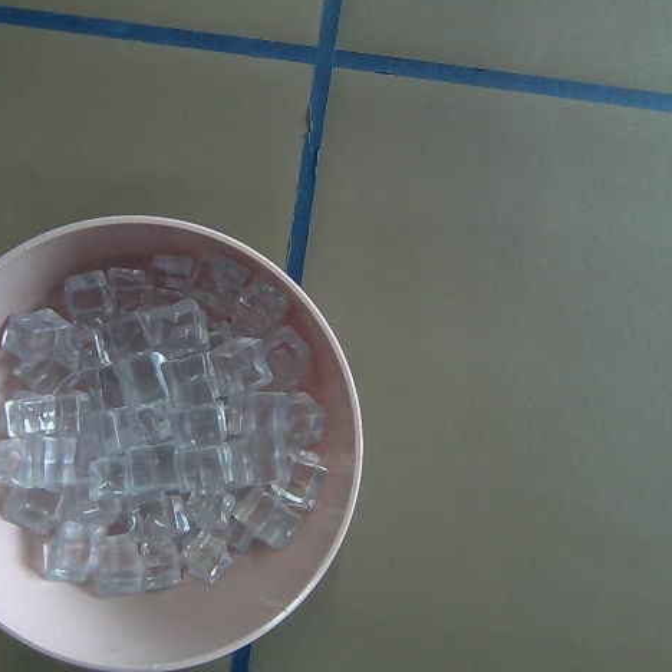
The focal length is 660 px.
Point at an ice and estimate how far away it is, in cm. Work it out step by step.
Position in the image: (240, 362)
Edges: (233, 339), (247, 391)
Size in pixels = sqrt((247 - 233)**2 + (391 - 339)**2) = 54 px
Real size ~ 2.7 cm
Depth = focal length * real size / size in pixels = 660 * 2.7 / 54 = 33.0 cm
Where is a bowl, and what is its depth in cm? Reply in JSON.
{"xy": [188, 625], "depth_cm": 32.8}
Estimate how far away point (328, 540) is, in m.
0.311
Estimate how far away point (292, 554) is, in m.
0.333
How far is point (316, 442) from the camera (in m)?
0.348
